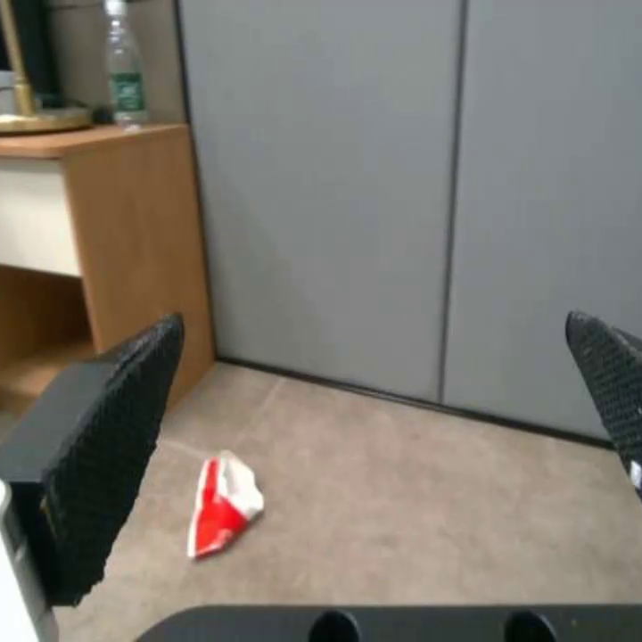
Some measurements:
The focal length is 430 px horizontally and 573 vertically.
Looking at the picture, what's the actual width of the crushed red-and-white cup?
a: 21 centimetres b: 11 centimetres
Answer: b
Next, the distance between the wooden nightstand and the crushed red-and-white cup.
a: 27 centimetres b: 45 centimetres c: 76 centimetres d: 127 centimetres
Answer: b
Find the distance between the crushed red-and-white cup and the camera.
a: 41 centimetres b: 70 centimetres
Answer: b
